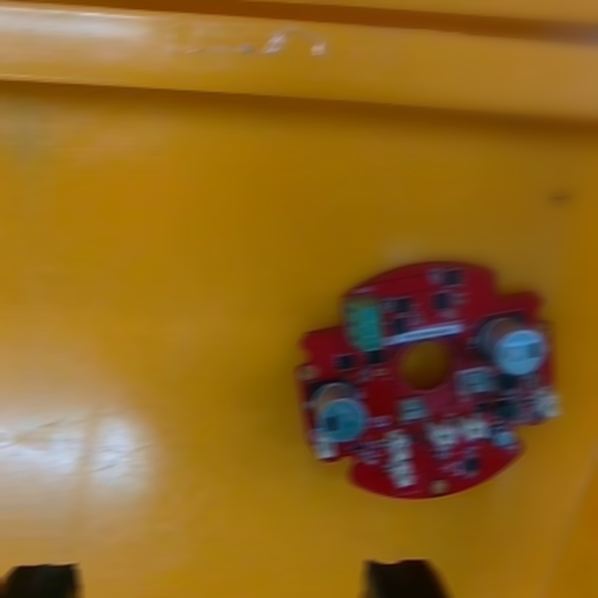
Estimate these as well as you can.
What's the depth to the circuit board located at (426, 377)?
Approximately 9.1 inches
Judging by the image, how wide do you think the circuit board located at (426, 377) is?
Approximately 3.6 inches
